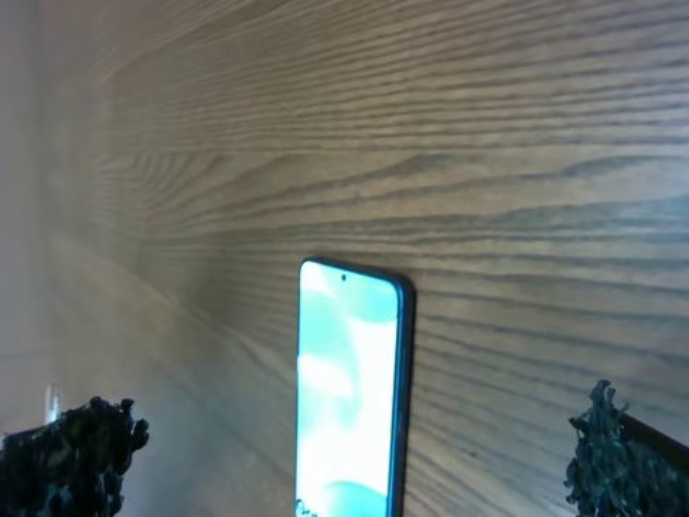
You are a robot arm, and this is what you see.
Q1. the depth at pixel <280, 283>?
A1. 279mm

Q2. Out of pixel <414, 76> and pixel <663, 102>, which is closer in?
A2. pixel <663, 102>

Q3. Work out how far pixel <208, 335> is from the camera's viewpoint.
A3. 359mm

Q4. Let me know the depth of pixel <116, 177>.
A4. 508mm

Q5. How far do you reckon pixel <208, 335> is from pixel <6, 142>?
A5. 637mm

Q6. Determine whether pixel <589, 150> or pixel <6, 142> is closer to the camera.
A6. pixel <589, 150>

